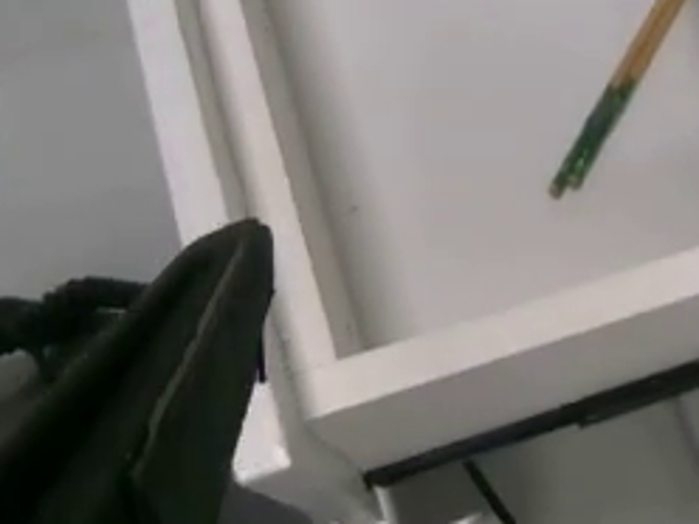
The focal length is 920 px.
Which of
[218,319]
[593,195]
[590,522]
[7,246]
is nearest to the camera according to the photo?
[218,319]

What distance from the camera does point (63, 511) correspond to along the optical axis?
0.083 m

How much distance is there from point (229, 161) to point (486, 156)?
0.184 metres

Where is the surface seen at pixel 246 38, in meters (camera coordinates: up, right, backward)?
(0.092, -0.039, -0.399)

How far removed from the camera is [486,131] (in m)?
0.511

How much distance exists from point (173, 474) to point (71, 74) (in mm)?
1011

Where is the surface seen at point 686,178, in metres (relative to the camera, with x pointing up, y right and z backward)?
(0.046, 0.183, -0.480)

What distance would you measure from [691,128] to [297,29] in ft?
0.765

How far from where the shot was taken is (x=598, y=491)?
2.618ft

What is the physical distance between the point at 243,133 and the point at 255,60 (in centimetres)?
3.5

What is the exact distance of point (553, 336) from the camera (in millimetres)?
337

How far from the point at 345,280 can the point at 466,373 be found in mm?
162

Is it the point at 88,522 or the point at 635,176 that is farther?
the point at 635,176

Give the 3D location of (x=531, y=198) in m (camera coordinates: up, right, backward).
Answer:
(0.034, 0.098, -0.492)

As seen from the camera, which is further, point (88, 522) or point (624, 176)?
point (624, 176)

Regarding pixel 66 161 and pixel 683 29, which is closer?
pixel 683 29

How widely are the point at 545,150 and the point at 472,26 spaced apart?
9.0cm

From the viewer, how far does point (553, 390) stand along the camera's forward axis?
0.417 metres

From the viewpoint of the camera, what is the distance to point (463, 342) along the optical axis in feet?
1.109

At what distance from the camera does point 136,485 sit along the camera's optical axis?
88 millimetres

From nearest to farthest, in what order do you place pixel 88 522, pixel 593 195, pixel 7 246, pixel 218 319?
pixel 88 522
pixel 218 319
pixel 593 195
pixel 7 246

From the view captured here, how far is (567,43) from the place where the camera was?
52.2cm

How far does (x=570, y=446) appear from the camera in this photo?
0.822 m
